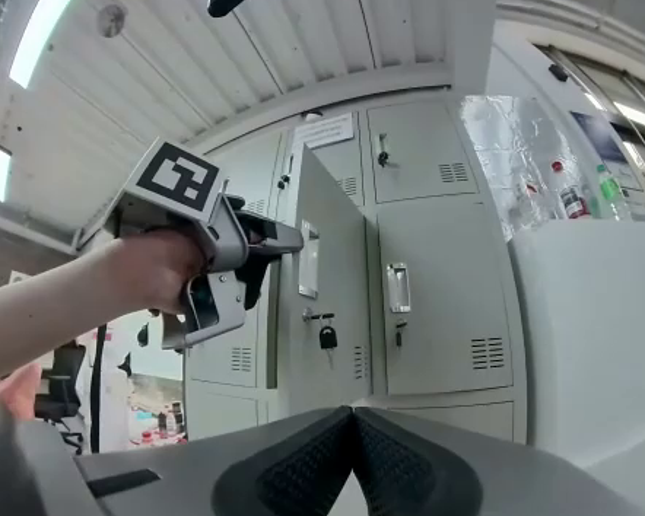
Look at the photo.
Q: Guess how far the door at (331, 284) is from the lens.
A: approx. 332 mm
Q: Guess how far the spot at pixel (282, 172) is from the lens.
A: approx. 726 mm
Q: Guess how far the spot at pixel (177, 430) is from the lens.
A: approx. 1156 mm
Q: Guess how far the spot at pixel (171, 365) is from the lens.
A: approx. 1626 mm
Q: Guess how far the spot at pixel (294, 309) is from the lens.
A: approx. 244 mm
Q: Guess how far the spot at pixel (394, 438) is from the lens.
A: approx. 61 mm
